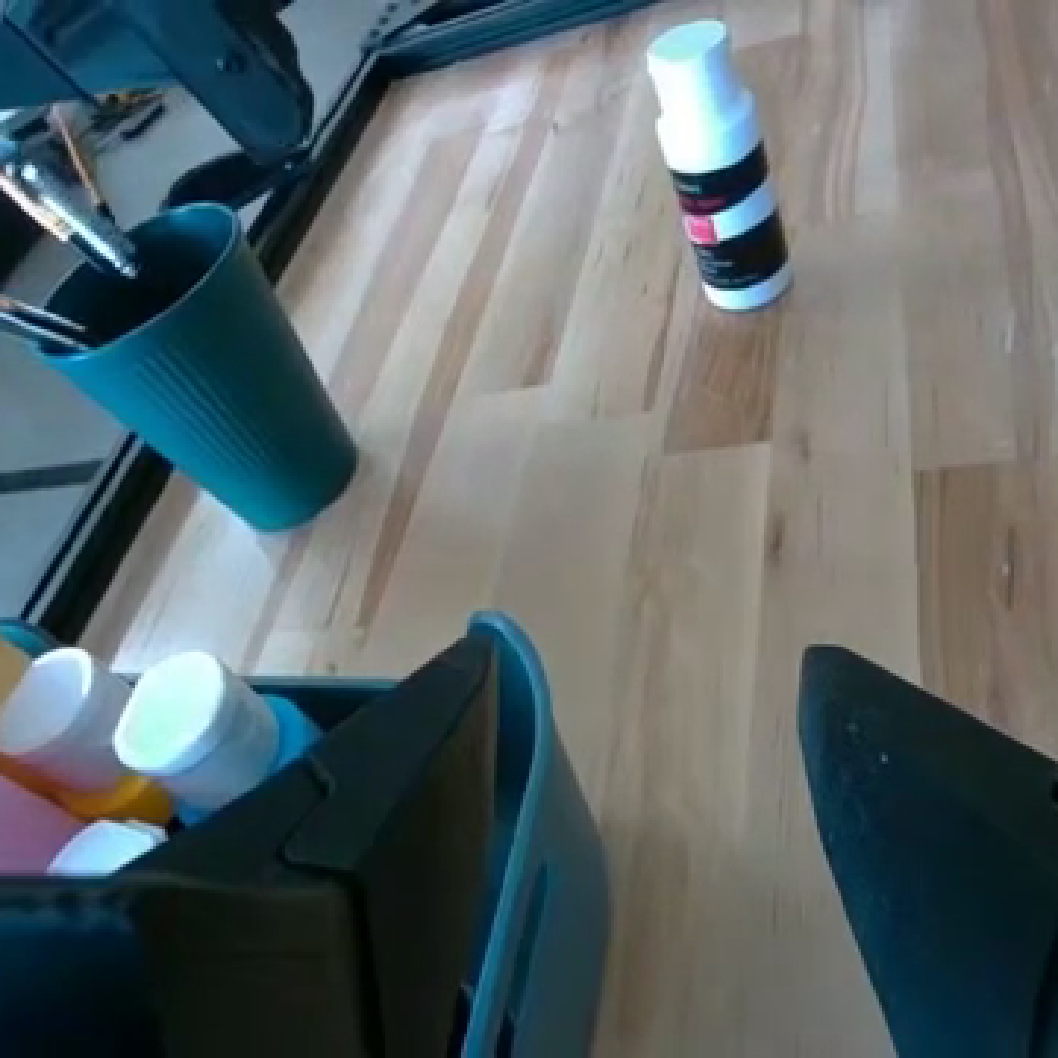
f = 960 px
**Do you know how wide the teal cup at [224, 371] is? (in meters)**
0.067 meters

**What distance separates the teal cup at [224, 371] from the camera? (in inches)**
12.6 inches

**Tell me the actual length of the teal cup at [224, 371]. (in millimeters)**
104 millimeters

